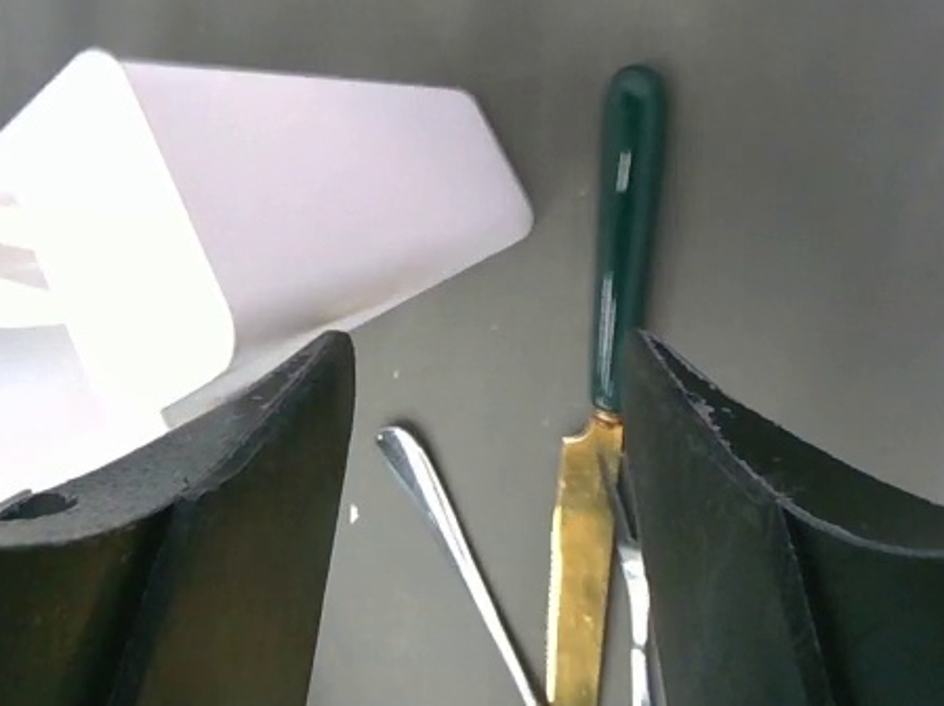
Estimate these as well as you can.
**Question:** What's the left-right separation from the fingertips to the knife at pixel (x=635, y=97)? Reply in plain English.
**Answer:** Compared with the fingertips, the knife at pixel (x=635, y=97) sits off to the side by 3.3 centimetres right.

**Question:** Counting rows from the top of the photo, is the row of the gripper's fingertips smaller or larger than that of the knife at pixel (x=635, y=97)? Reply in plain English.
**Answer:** The row number is larger for the gripper's fingertips.

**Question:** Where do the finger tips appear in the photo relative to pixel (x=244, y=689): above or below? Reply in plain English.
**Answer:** The finger tips appear above pixel (x=244, y=689) in the photo.

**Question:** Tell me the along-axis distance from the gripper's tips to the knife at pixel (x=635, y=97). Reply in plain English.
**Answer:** Along the gripper's pointing direction, the knife at pixel (x=635, y=97) lies ahead of the fingertips by 6.1 centimetres.

